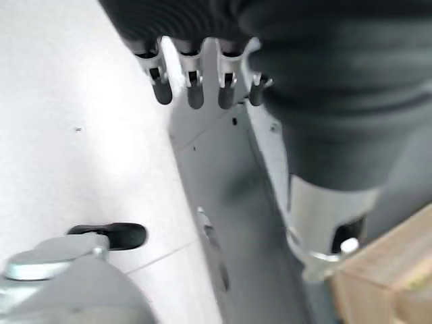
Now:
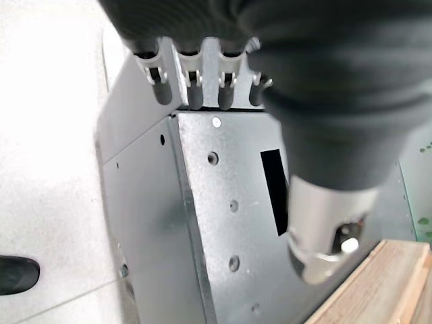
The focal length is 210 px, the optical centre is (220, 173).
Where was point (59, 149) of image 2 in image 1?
[146, 142]
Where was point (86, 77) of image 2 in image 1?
hidden
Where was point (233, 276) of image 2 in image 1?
hidden
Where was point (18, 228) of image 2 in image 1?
[130, 203]
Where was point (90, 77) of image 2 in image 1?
hidden
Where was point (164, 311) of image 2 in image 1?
[246, 249]
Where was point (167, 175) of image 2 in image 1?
[241, 148]
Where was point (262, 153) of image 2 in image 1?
hidden
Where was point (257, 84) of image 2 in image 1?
on the gripper
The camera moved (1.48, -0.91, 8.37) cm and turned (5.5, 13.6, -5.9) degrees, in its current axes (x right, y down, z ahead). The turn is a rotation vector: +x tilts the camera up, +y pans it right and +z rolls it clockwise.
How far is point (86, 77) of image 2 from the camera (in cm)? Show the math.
Match in image 1: hidden, so can't triangulate
Depth by eye ~ 55.6 cm
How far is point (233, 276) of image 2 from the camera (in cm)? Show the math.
Match in image 1: hidden, so can't triangulate
Depth by eye ~ 19.6 cm
